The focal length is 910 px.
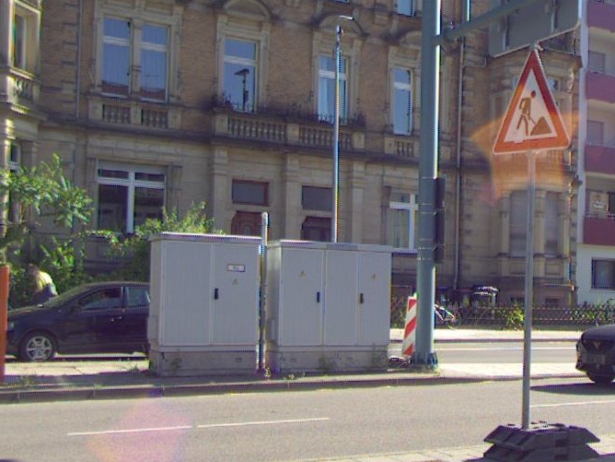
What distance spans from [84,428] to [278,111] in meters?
20.7

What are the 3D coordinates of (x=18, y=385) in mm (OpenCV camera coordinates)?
(-3928, 2042, 12673)

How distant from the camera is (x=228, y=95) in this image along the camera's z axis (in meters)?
33.6

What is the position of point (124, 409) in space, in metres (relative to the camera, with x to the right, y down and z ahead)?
(-2.21, 2.10, 11.18)

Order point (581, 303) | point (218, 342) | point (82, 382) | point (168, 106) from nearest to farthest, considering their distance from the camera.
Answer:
point (82, 382)
point (218, 342)
point (168, 106)
point (581, 303)

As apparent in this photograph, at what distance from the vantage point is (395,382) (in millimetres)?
14393

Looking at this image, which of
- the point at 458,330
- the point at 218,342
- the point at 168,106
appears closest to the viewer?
the point at 218,342

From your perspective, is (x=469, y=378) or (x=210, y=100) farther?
(x=210, y=100)

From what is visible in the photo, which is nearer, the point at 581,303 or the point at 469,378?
the point at 469,378

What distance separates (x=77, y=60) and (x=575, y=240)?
19.6 metres

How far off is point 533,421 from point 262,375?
5481mm

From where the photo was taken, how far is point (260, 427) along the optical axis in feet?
30.7

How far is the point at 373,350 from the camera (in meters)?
15.8

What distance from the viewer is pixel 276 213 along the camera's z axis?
1154 inches

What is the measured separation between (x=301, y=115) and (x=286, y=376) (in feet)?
53.3

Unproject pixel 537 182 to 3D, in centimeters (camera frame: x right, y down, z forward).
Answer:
(814, -166, 3152)

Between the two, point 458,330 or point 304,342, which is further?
point 458,330

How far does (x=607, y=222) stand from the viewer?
116ft

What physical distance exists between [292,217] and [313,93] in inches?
162

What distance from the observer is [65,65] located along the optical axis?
86.6 ft

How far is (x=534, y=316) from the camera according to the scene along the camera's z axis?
29.9 metres

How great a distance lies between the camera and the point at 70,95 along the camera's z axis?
26656 mm

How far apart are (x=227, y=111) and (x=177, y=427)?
65.0ft
